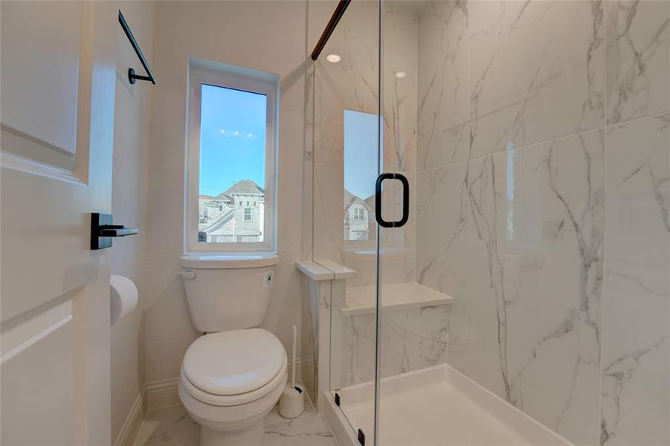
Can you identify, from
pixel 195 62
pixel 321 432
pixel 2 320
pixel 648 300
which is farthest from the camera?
pixel 195 62

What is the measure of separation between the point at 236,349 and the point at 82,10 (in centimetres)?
112

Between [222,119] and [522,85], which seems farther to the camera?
[222,119]

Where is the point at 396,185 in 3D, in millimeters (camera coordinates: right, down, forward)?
(333, -202, 1457)

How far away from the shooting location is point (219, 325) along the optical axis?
137cm

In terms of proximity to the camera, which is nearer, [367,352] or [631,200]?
[631,200]

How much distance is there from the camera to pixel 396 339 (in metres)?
1.40

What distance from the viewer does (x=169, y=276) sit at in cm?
143

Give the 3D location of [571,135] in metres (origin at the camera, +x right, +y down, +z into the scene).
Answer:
(0.95, -0.35, 1.08)

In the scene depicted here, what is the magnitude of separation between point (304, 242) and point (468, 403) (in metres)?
1.24

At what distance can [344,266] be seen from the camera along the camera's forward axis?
147 centimetres

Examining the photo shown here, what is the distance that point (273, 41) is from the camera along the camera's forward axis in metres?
1.62

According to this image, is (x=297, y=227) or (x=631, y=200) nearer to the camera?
(x=631, y=200)

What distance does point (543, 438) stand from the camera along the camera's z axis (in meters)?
1.14

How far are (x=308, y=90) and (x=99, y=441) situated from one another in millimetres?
1746

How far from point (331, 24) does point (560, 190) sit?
55.3 inches

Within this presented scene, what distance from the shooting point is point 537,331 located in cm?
120

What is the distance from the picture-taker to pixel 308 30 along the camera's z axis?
1700mm

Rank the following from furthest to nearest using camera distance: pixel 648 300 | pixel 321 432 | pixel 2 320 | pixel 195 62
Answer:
pixel 195 62 → pixel 321 432 → pixel 648 300 → pixel 2 320

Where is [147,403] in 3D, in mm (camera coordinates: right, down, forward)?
(-957, 921, 1380)

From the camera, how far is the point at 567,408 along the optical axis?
1081 mm

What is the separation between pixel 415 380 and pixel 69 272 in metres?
1.59

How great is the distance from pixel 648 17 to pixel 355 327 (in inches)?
62.2
